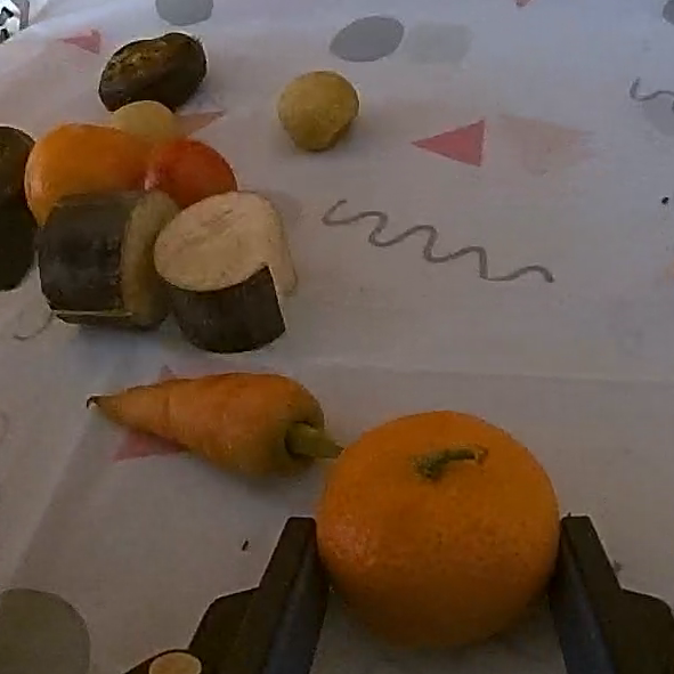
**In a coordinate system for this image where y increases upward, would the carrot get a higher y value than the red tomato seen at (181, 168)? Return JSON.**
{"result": "no"}

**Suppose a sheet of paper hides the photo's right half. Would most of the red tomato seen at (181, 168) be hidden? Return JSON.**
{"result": "no"}

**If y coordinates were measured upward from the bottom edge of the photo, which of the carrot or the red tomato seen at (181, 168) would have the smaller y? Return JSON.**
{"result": "the carrot"}

